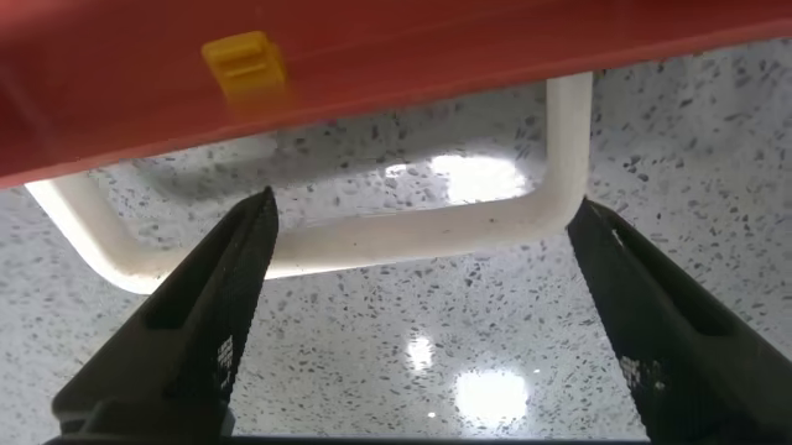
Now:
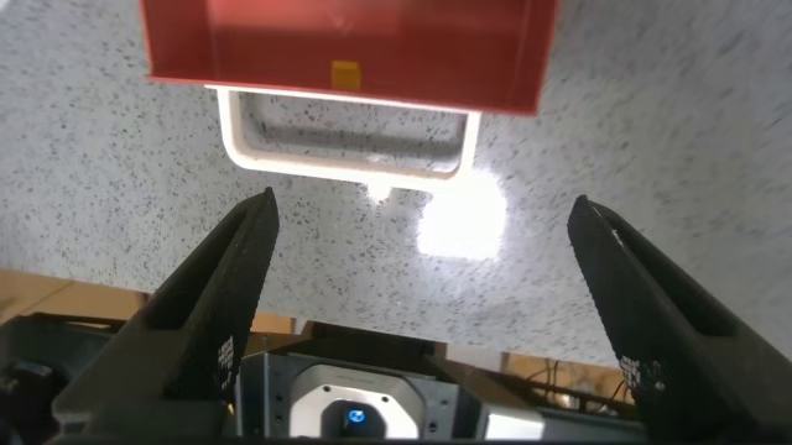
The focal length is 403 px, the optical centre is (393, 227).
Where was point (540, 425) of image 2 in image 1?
out of view
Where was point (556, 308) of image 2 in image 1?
hidden
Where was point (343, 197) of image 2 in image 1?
[359, 334]
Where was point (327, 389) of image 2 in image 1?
out of view
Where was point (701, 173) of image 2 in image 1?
out of view
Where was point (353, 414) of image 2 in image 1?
out of view
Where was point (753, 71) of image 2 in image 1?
out of view
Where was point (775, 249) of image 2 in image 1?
out of view
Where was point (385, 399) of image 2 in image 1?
out of view
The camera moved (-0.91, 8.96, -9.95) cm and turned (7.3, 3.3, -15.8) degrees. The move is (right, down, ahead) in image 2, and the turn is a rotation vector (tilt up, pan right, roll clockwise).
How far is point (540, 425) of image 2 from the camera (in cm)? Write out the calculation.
Match in image 1: out of view, so can't triangulate
Estimated depth ≈ 36.8 cm
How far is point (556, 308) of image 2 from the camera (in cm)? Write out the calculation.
Match in image 1: hidden, so can't triangulate
Estimated depth ≈ 29.7 cm
